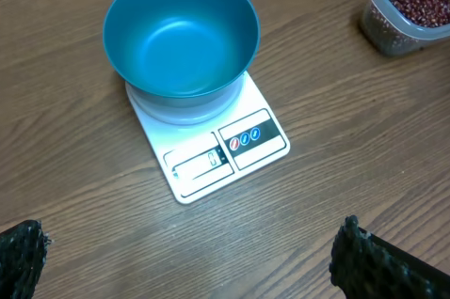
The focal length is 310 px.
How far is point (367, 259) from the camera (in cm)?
8.1
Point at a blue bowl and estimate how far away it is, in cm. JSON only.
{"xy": [181, 26], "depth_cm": 39.7}
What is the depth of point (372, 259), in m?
0.08
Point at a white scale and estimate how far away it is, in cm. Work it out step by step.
Location: (216, 139)
Edge pixels: (152, 146), (262, 95)
Size in pixels = √((262 − 152)² + (146 − 95)²) = 121 px
True size ≈ 15.1 cm
Distance = focal length × true size ÷ size in pixels = 310 × 15.1 ÷ 121 = 38.7 cm
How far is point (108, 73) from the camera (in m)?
0.42
